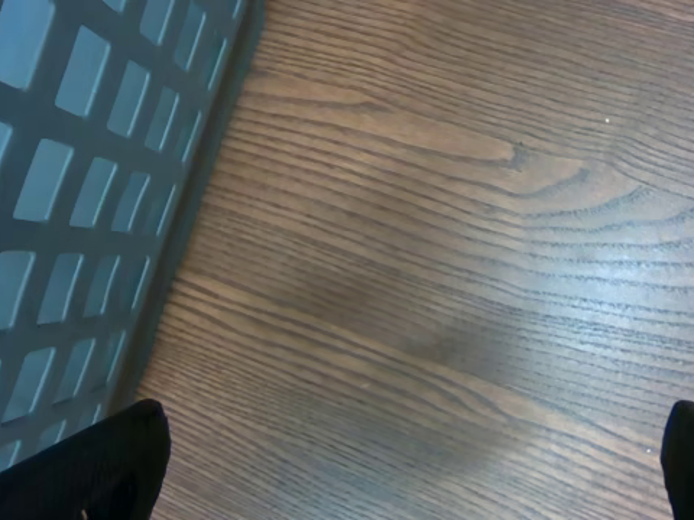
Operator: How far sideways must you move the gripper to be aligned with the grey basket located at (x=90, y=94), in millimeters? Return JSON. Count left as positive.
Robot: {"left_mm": 100}
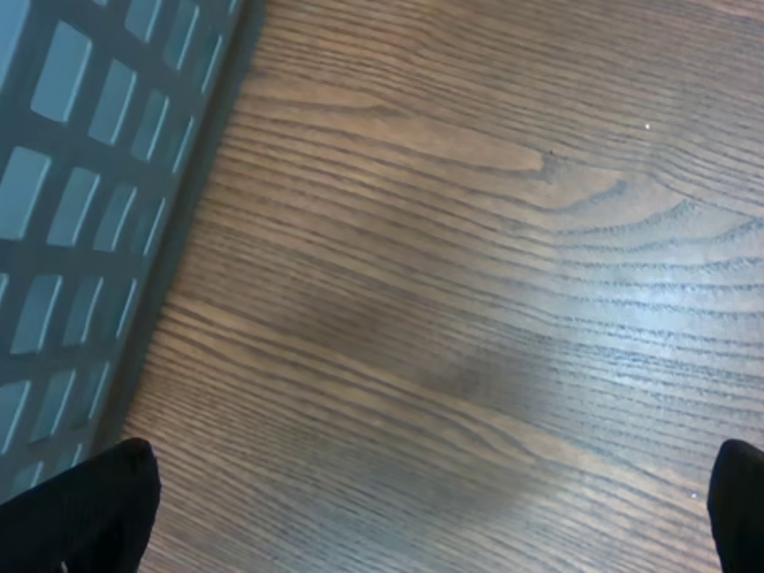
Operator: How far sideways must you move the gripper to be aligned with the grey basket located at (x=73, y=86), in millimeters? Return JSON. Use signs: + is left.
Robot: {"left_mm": 99}
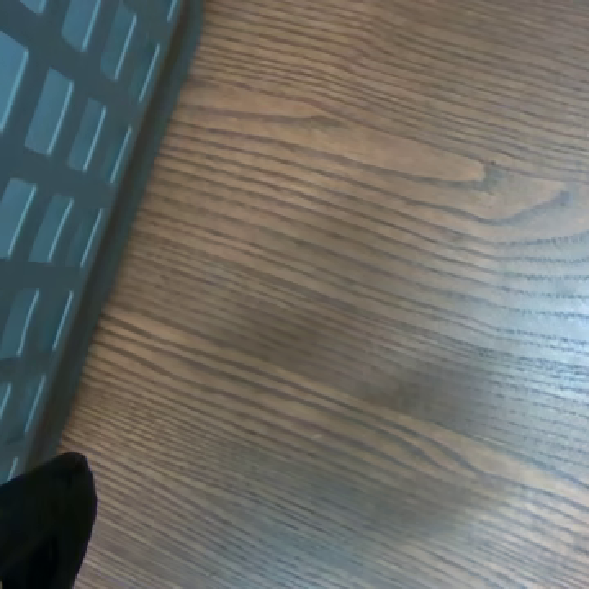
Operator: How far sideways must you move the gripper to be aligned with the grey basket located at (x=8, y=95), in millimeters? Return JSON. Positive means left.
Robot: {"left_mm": 99}
